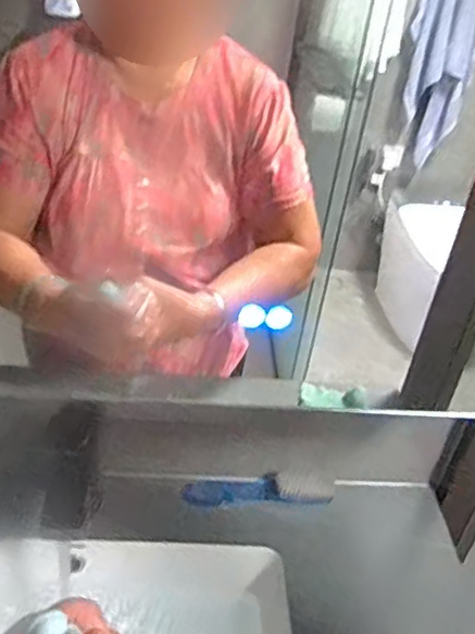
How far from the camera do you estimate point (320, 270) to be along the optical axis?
202.6cm

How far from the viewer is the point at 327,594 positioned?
76.5cm

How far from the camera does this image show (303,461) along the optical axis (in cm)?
87.5

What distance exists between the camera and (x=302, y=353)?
6.832 feet

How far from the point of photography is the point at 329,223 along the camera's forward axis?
190.4 cm

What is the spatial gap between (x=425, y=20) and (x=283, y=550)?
2.255 metres

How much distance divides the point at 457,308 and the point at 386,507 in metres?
0.323

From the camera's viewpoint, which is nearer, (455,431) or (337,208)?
(455,431)

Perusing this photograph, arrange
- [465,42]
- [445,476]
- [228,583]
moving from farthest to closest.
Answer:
1. [465,42]
2. [445,476]
3. [228,583]

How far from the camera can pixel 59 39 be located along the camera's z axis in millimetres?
984

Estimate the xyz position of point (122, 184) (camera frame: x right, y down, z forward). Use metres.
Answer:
(-0.165, -0.190, 0.972)

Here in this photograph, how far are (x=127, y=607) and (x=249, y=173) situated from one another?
62.2 centimetres

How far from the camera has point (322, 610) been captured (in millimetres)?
742

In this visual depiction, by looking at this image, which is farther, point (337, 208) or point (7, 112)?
point (337, 208)

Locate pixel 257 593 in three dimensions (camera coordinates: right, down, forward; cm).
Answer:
(2.3, 32.3, 78.3)

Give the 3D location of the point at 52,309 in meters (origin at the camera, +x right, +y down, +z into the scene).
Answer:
(-0.234, -0.009, 0.855)

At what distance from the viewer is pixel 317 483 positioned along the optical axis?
2.852 feet

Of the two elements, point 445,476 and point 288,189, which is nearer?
point 445,476

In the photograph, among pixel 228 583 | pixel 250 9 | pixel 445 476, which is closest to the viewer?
pixel 228 583

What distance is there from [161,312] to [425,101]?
2128 mm

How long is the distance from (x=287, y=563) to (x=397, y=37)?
7.442 feet

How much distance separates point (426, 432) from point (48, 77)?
72.2cm

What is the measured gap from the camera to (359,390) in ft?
3.399
